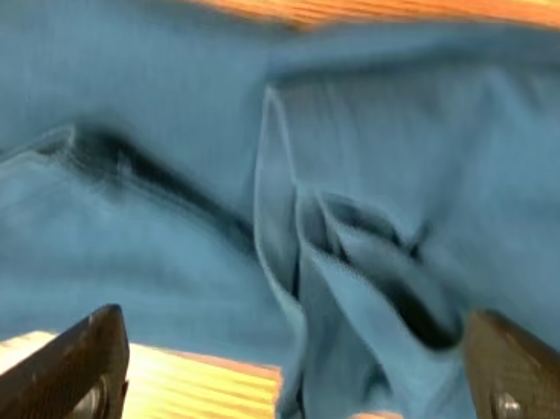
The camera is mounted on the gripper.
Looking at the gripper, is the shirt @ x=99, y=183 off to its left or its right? left
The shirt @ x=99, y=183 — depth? about 220 mm
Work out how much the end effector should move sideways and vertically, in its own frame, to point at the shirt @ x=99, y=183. 93 mm to the left, 34 mm down
